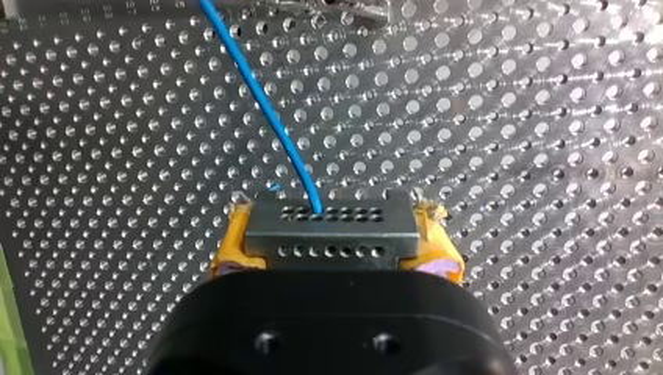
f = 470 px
**Question:** Estimate how far from the lens the perforated metal table seen at (533,117) is. Measure in mm. Leave out the unit.
**Answer:** 298

**Question:** Give me the range from the camera to the point at (291,341). Measure in mm. Leave out the unit.
**Answer:** 73

**Question:** Tell me the distance from the viewpoint to the grey rectangular metal connector seen at (329,219). Measure in mm. Leave out the unit.
**Answer:** 123

**Question:** Is the point at (44,333) nearer the camera than the point at (219,166) is?
**Answer:** No.

